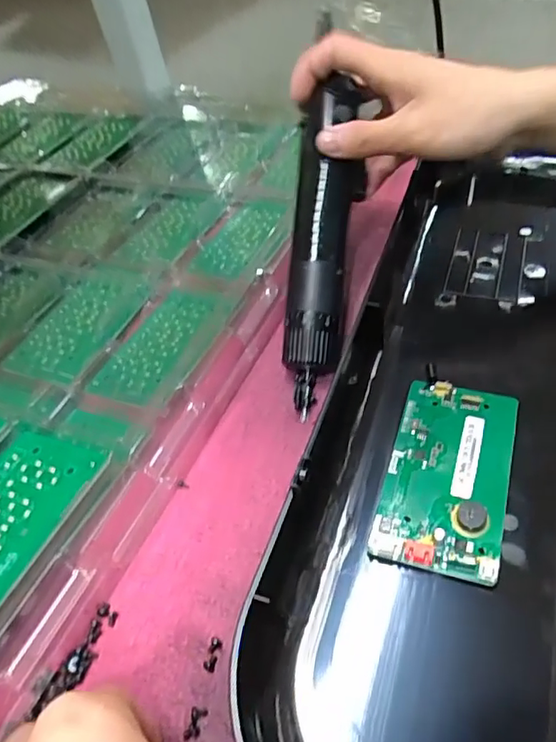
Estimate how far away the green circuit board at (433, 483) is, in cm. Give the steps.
Edges: (476, 390), (431, 572)
True size parallel to the image plane: about 9.6 cm
Size in pixels = sqrt((476 - 431)^2 + (572 - 390)^2) = 187 px
Focal length: about 550 px
Depth = focal length * true size / size in pixels = 550 * 9.6 / 187 = 28.2 cm
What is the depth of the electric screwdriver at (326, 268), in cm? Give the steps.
Edges: (337, 73), (304, 420)
True size parallel to the image plane: about 21.8 cm
Size in pixels = sqrt((337 - 304)^2 + (420 - 73)^2) = 349 px
Depth = focal length * true size / size in pixels = 550 * 21.8 / 349 = 34.4 cm
